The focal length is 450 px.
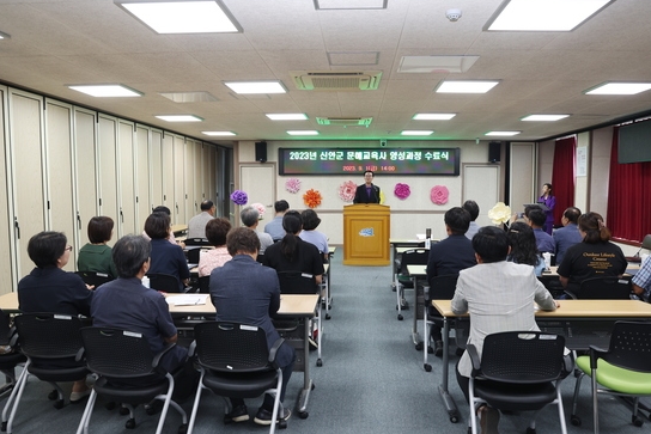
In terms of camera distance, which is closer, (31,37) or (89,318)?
(89,318)

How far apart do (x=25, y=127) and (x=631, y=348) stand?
6806 mm

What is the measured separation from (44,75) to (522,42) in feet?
16.5

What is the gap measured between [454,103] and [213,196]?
9.10 meters

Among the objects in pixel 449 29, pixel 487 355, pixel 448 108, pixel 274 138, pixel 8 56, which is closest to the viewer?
pixel 487 355

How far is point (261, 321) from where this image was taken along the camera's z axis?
2647 mm

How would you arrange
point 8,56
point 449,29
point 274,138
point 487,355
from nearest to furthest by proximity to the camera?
point 487,355 → point 449,29 → point 8,56 → point 274,138

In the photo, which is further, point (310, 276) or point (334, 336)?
point (334, 336)

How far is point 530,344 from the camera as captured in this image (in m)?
2.24

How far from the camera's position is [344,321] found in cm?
514

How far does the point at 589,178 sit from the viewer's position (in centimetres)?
898

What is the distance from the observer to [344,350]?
421cm

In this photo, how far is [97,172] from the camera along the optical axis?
24.8 feet

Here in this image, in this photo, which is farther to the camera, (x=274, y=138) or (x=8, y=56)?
(x=274, y=138)

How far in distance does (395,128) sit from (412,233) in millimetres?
3271

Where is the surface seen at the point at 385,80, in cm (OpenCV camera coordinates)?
(71, -159, 529)

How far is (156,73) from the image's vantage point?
5052 mm

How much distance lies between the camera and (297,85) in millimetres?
5460

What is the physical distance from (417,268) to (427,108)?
3444 millimetres

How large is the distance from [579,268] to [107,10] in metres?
4.22

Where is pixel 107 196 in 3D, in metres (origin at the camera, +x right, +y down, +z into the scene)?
(-3.75, -0.35, 7.88)

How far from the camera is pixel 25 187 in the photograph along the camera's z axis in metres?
5.93

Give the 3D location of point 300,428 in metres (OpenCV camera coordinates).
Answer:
(-0.15, 1.34, 2.86)
